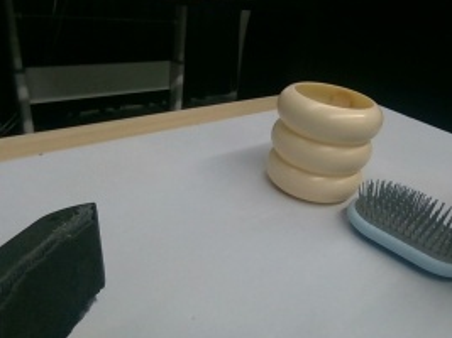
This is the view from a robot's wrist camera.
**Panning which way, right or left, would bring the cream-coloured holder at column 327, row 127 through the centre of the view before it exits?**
right

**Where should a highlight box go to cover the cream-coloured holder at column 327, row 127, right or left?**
right

